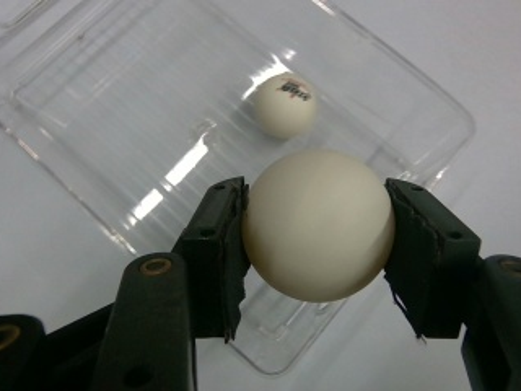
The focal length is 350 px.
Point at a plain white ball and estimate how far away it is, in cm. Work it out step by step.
Position in the image: (285, 98)
Edge pixels: (284, 74), (284, 137)
Size in pixels = 137 - 74 = 63 px
Actual size ~ 3.7 cm
Depth = focal length * actual size / size in pixels = 350 * 3.7 / 63 = 20.6 cm
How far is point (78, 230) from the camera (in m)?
0.233
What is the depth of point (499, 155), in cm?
25.2
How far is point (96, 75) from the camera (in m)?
0.253
